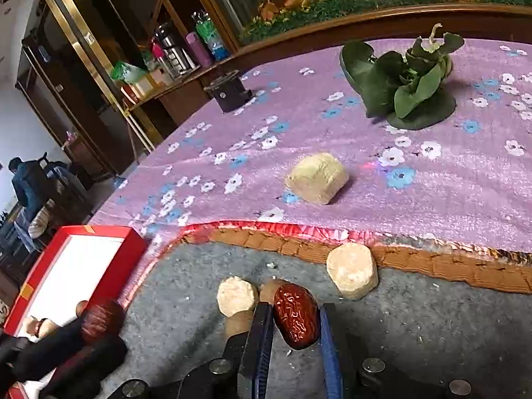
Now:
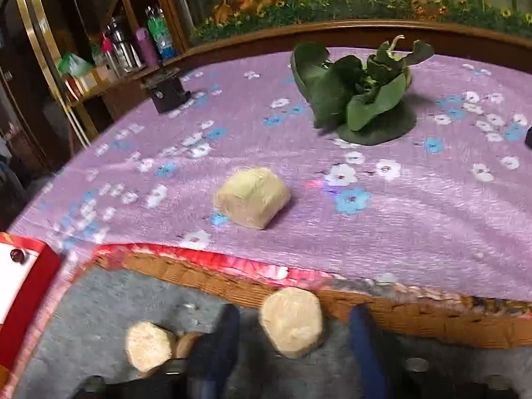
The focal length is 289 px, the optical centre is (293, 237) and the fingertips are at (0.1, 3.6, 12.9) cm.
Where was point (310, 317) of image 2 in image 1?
[364, 264]
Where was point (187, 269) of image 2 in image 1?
[266, 237]
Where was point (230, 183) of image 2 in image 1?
[298, 167]
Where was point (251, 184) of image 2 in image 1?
[316, 166]
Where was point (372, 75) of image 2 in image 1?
[412, 67]
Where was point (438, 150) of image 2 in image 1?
[476, 131]
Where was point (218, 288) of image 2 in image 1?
[292, 249]
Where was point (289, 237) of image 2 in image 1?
[350, 209]
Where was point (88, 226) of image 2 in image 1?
[169, 213]
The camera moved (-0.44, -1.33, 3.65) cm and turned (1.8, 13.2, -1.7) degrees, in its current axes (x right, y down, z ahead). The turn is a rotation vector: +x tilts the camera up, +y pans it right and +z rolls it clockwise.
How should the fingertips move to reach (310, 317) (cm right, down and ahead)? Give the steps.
Match in image 1: (364, 264)
Lens distortion: small
Corrected for the turn = (364, 264) rotated by (-1.8, -13.2, 1.7) degrees = (295, 273)
Disparity in y = 273 - 317 = -44 px
Pixels from centre = 273 - 237 = 36 px
Depth = (focal length * move down - pixels from centre * move ahead) / disparity = (289 * (-1.33) - 36 * 3.65) / (-44) = (-384.37 - 131.4) / (-44) = -515.77 / (-44) = 11.7 cm
Right of the camera = (x - centre x) * depth / focal length = (310 - 293) * 11.7 / 289 = 0.7 cm
Down from the camera = (y - centre y) * depth / focal length = (317 - 237) * 11.7 / 289 = 3.2 cm
From the fingertips = (right, down, depth) - fingertips = (0.7, 3.2, 11.7) - (0.1, 3.6, 12.9) = (0.6, -0.4, -1.2) cm
Between the fingers? yes
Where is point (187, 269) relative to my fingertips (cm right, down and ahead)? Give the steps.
Match in image 1: (266, 237)
Lens distortion: small
Corrected for the turn = (266, 237) rotated by (-1.8, -13.2, 1.7) degrees = (196, 244)
Disparity in y = 244 - 269 = -25 px
Pixels from centre = 244 - 237 = 7 px
Depth = (focal length * move down - pixels from centre * move ahead) / disparity = (289 * (-1.33) - 7 * 3.65) / (-25) = (-384.37 - 25.55) / (-25) = -409.92 / (-25) = 16.4 cm
Right of the camera: about -6.3 cm
Down from the camera: about 1.9 cm
From the fingertips = (right, down, depth) - fingertips = (-6.3, 1.9, 16.4) - (0.1, 3.6, 12.9) = (-6.4, -1.7, 3.5) cm
Between the fingers? no
